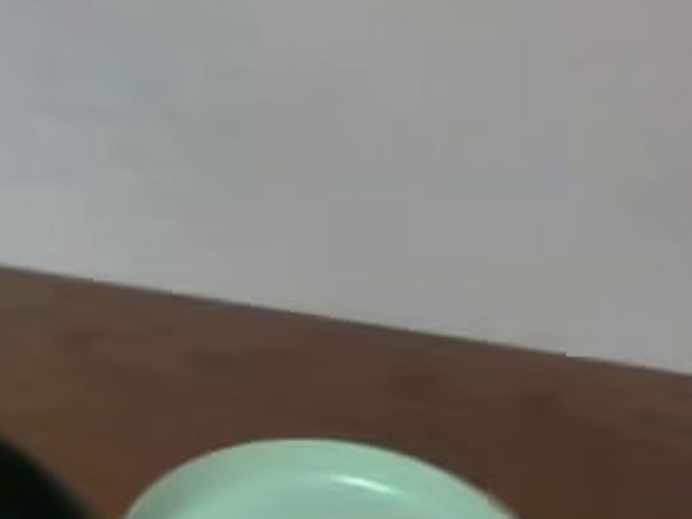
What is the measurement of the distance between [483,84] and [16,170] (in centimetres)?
36.8

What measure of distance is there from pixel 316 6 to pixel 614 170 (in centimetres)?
23.5

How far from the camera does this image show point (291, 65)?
582mm

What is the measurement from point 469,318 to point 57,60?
372 mm

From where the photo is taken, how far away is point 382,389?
0.546m

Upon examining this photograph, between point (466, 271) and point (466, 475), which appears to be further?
point (466, 271)

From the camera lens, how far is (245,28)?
1.892ft

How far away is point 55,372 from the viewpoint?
1.667ft

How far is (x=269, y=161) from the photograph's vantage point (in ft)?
1.993

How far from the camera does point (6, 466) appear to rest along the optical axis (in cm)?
39.4

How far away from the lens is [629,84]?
567mm

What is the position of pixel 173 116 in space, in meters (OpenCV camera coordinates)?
(-0.132, -0.107, 0.603)

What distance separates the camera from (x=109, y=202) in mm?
631

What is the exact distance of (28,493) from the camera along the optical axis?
37.9cm

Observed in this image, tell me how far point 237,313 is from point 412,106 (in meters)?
0.206

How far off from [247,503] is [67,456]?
0.369 ft

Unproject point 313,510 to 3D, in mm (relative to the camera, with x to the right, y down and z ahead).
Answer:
(-17, 127, 395)

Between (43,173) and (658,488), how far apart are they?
49.6 cm

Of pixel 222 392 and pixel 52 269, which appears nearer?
pixel 222 392

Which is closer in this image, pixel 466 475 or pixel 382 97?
pixel 466 475

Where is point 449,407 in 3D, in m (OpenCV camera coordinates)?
(0.067, 0.099, 0.537)
